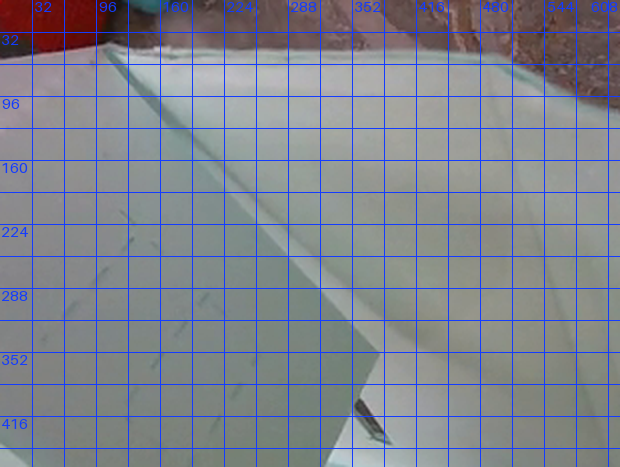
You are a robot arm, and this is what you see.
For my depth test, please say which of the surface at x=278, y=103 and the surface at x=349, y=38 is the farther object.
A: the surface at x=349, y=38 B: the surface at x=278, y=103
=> A
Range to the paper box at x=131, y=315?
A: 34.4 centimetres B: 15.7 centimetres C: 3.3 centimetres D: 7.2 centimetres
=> D
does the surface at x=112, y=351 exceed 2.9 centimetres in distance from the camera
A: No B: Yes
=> B
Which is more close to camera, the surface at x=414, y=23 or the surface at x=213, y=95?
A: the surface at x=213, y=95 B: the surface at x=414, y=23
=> A
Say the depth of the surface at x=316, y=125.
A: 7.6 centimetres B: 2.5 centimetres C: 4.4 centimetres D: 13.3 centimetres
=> A
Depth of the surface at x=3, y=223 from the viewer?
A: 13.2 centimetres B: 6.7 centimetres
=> B
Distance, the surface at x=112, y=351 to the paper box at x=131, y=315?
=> 0.4 centimetres
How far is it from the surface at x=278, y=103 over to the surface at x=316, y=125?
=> 0.4 centimetres
